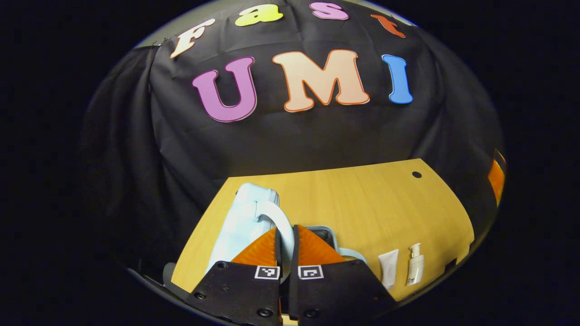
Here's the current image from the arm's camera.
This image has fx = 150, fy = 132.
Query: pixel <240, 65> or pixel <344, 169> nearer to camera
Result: pixel <240, 65>
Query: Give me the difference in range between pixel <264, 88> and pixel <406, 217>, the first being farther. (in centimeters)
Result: 13.5cm
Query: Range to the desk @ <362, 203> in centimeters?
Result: 47.5cm
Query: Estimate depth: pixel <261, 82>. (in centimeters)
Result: 47.6cm
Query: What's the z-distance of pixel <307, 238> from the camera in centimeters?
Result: 11.1cm
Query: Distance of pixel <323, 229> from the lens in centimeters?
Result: 35.7cm
